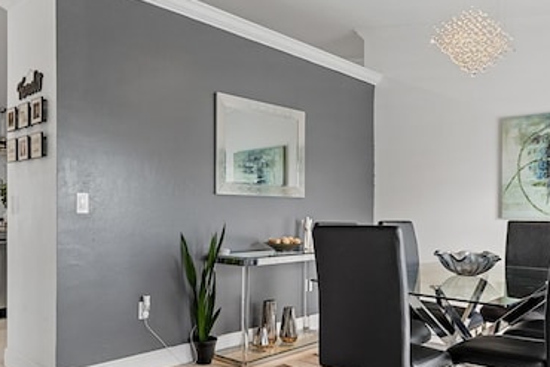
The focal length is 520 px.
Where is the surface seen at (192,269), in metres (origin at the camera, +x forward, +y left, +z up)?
(3.61, 0.59, -0.61)

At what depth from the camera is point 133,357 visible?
3.26m

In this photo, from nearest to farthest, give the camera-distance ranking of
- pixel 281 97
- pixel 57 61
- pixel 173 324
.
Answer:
pixel 57 61
pixel 173 324
pixel 281 97

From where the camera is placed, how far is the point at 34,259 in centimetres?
309

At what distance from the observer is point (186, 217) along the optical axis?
3.70m

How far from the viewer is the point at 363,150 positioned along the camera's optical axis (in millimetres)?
5606

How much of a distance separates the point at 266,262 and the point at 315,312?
1.36 meters

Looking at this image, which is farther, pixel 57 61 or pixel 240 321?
pixel 240 321

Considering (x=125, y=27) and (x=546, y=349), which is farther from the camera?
(x=125, y=27)

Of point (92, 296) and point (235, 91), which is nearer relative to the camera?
point (92, 296)

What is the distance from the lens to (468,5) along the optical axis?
4529mm

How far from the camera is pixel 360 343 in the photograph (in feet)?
7.20

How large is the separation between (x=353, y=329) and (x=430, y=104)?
3.62 m

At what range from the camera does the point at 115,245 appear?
321cm

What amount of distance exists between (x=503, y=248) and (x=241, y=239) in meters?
2.36

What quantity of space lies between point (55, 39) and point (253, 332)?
2.55 m

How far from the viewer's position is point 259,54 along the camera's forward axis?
14.4 feet

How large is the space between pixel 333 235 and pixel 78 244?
162cm

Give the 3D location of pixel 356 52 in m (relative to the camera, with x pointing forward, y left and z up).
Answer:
(6.01, -0.88, 1.44)

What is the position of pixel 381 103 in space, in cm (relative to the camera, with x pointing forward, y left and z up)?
(571, -110, 84)

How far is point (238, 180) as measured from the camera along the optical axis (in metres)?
4.14

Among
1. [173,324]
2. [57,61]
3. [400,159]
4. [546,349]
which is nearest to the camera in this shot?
[546,349]

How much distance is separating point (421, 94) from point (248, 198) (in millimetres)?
2253
